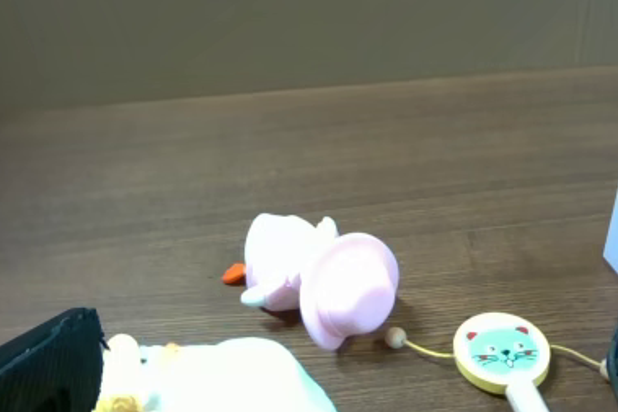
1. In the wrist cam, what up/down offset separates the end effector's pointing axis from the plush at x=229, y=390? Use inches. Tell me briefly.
Moving 4.2 inches down aligns it.
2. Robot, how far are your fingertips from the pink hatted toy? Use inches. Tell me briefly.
About 7.4 inches from the pink hatted toy.
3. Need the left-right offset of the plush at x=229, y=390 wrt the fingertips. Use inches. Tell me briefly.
Close to 2.0 inches to the left.
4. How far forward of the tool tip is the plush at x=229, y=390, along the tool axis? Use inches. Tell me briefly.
The plush at x=229, y=390 is 3.0 inches ahead.
